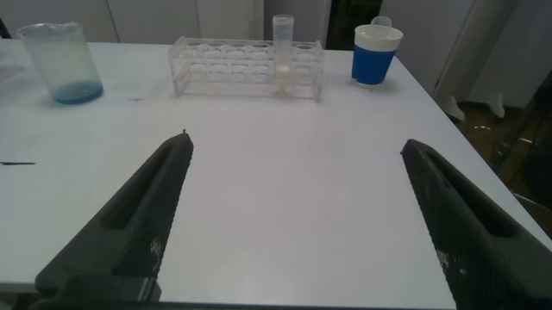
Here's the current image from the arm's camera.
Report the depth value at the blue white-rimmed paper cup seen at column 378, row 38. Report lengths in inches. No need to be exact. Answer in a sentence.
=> The camera sees the blue white-rimmed paper cup seen at column 378, row 38 at a depth of 18in.
